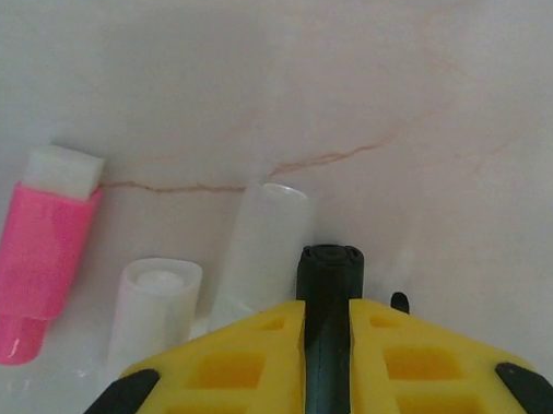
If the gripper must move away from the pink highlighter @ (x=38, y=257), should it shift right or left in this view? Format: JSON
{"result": "right"}
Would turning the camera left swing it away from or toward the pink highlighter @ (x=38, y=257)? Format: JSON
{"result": "toward"}
